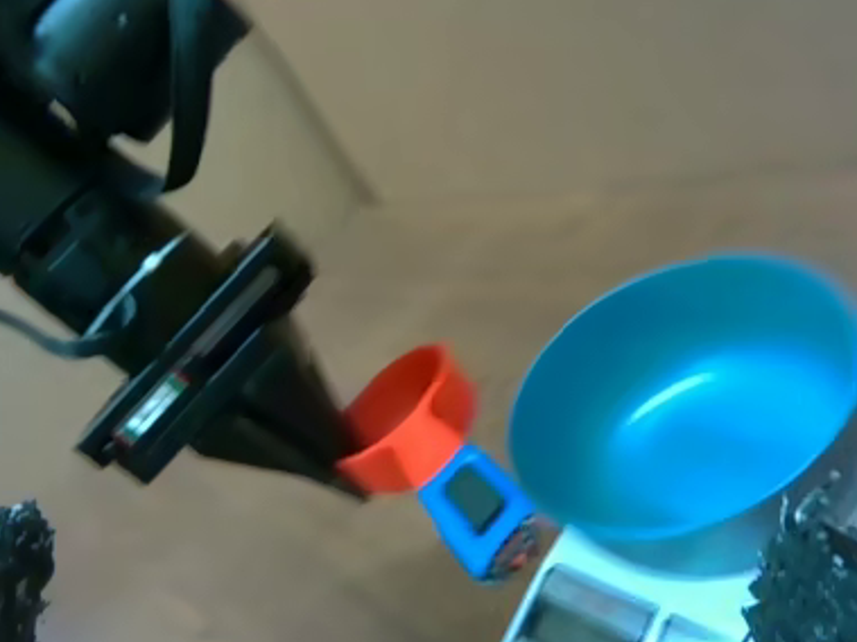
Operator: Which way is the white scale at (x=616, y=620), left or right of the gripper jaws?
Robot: right
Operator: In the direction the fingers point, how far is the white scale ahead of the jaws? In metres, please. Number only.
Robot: 0.180
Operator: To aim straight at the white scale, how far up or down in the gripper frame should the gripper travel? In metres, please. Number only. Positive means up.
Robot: -0.224
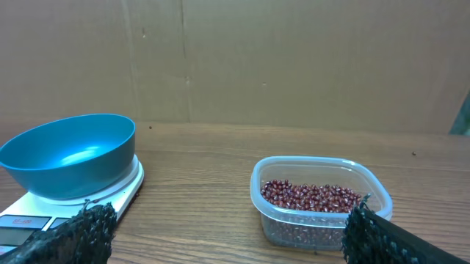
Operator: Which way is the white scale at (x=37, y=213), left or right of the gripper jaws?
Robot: left
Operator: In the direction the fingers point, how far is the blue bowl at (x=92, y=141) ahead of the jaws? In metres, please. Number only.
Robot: 0.296
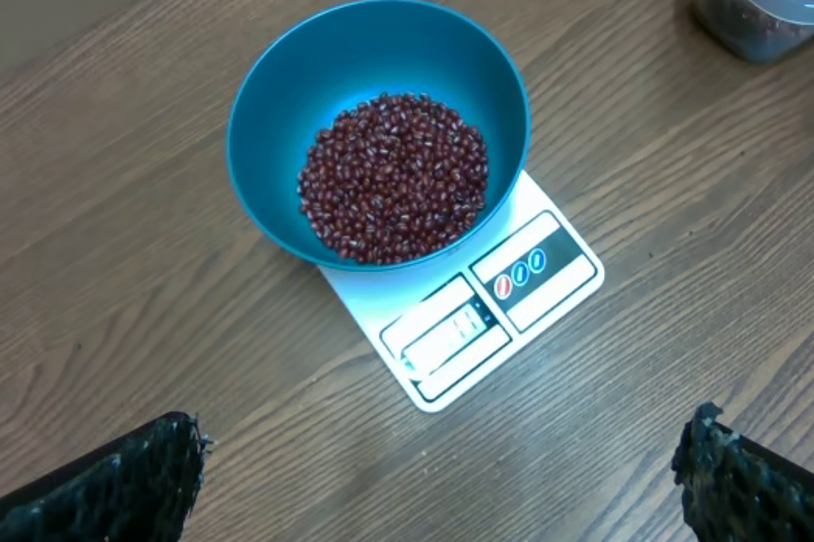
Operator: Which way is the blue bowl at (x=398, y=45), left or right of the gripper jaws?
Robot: left
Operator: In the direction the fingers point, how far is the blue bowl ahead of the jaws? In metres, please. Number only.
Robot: 0.283
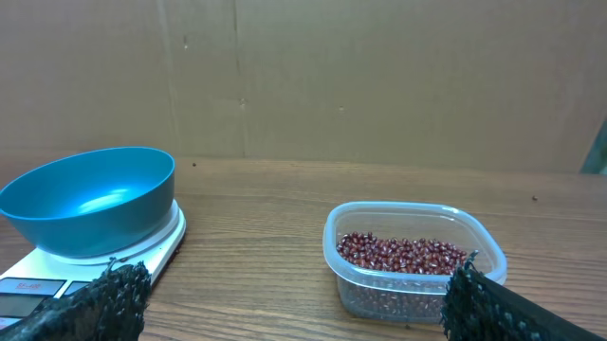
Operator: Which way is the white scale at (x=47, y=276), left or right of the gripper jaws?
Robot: left
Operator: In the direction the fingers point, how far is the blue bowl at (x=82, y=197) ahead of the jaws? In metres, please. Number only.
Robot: 0.267
